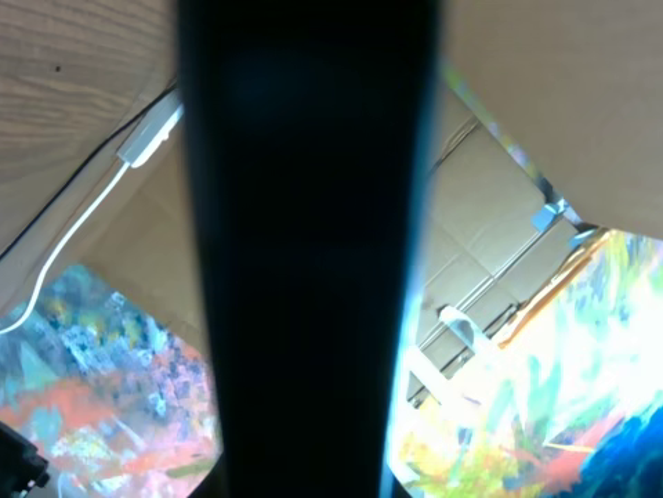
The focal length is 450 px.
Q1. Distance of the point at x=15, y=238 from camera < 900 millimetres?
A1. Yes.

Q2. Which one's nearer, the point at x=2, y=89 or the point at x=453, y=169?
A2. The point at x=2, y=89.

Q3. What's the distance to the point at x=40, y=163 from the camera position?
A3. 336 millimetres.

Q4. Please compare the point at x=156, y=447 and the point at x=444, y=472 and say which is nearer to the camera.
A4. The point at x=444, y=472.

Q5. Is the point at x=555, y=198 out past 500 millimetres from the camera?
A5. Yes.

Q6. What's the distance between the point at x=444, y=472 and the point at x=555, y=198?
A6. 1130 millimetres.

